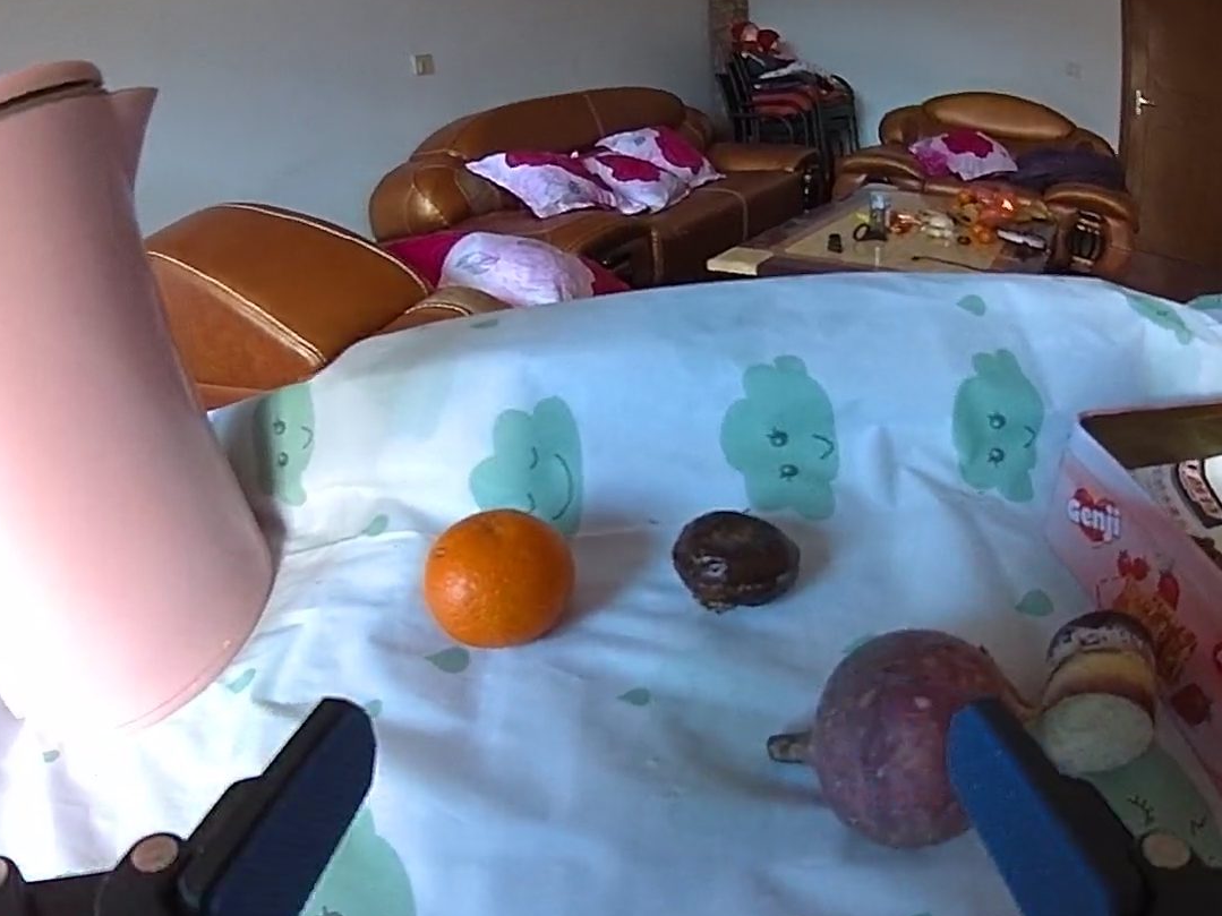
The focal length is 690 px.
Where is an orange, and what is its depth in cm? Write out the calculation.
Pixel: (498, 573)
Edge pixels: (424, 578), (573, 578)
Size in the image = 573 − 424 = 149 px
Physical size ≈ 4.6 cm
Depth = focal length × physical size / size in the image = 690 × 4.6 / 149 = 21.3 cm
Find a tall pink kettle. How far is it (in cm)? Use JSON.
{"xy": [65, 496], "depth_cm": 15.2}
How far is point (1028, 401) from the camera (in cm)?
25.5
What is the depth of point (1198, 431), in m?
0.230
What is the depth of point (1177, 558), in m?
0.159
